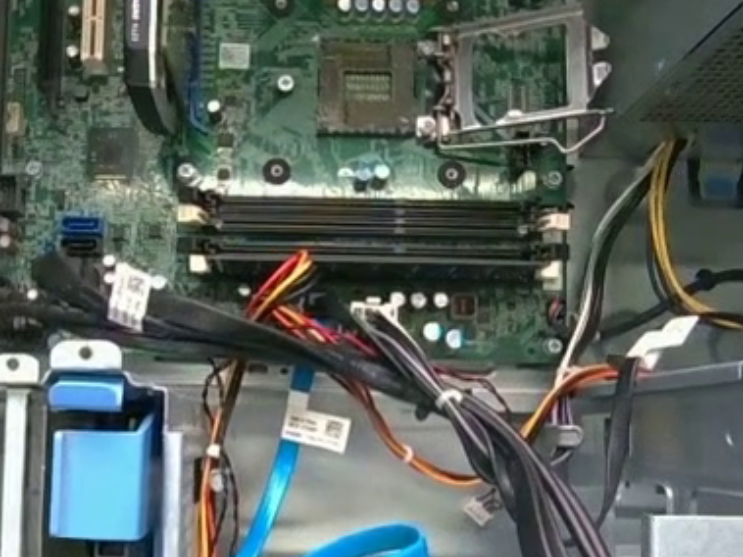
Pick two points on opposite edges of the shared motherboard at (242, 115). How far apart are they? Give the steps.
Physical size ≈ 24.1 cm
Endpoints: (7, 99), (570, 139)
Apparent size = √((570 - 7)² + (139 - 99)²) = 564 px
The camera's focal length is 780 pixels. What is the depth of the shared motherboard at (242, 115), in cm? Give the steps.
Distance = focal length × physical size / apparent size = 780 × 24.1 / 564 = 33.3 cm
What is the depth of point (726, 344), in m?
0.311
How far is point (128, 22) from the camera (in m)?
0.270
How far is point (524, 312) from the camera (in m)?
0.332
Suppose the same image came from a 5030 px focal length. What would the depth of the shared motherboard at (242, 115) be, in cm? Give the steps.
Distance = focal length × physical size / apparent size = 5030 × 24.1 / 564 = 214.9 cm
